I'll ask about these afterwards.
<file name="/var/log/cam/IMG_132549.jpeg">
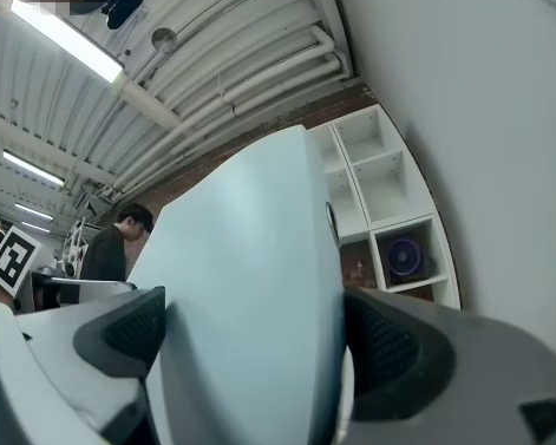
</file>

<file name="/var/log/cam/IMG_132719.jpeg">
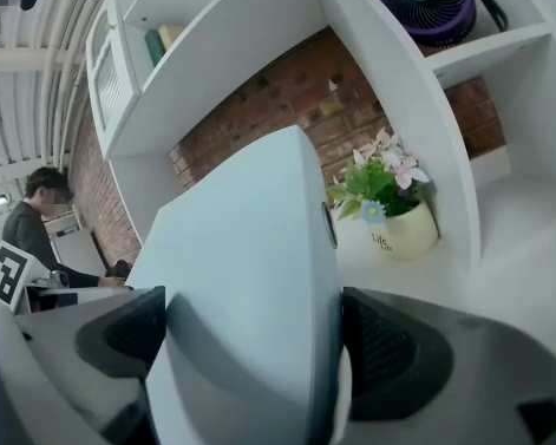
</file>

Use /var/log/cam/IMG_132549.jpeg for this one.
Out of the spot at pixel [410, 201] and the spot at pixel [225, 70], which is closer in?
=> The spot at pixel [410, 201], by the look of it.
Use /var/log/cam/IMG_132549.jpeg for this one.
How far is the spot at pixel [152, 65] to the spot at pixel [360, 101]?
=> 2.04 m
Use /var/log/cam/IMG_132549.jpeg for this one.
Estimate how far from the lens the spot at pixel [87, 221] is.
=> Looks like 2.51 m.
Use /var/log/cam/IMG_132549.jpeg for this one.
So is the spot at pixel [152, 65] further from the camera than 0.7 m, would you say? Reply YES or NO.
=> YES.
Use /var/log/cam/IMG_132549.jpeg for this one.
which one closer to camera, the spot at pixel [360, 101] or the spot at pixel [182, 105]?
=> Closer: the spot at pixel [360, 101]
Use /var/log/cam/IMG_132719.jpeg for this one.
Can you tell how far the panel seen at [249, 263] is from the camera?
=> Maybe 0.09 m.
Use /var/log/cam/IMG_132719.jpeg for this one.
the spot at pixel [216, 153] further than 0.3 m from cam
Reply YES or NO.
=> YES.
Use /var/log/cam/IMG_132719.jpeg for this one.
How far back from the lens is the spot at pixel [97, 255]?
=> Roughly 1.75 m.
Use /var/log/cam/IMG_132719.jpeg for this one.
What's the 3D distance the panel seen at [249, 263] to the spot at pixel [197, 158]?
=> 0.71 m
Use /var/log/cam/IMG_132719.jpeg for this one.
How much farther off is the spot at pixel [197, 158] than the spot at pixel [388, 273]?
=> 0.38 m behind.
